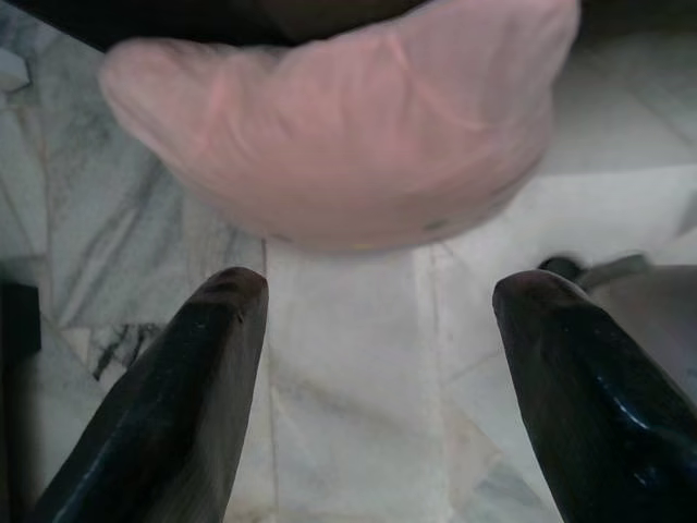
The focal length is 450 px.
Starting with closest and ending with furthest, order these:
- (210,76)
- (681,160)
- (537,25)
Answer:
(537,25)
(210,76)
(681,160)

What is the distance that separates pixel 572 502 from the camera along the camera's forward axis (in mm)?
68

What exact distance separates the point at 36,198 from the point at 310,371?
60.4 cm

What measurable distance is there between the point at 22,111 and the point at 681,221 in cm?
109.2

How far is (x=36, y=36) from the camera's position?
2.662 ft

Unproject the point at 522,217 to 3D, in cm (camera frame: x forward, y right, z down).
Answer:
(58.9, 22.9, -5.7)

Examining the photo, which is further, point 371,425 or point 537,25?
point 371,425

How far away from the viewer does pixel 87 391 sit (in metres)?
0.77

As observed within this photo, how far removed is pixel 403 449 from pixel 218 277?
60.7 cm

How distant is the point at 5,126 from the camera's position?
32.46 inches

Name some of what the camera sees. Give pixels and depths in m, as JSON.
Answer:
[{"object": "pink pillow", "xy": [349, 119], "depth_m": 0.360}]

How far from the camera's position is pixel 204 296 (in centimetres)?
7.9

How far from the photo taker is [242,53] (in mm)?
373

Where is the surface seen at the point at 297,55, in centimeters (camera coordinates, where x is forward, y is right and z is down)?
(36.0, -4.4, -16.9)

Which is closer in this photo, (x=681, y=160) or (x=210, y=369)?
(x=210, y=369)

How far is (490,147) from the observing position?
0.38 meters

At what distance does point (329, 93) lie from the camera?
1.162 feet

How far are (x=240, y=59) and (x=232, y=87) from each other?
26 millimetres
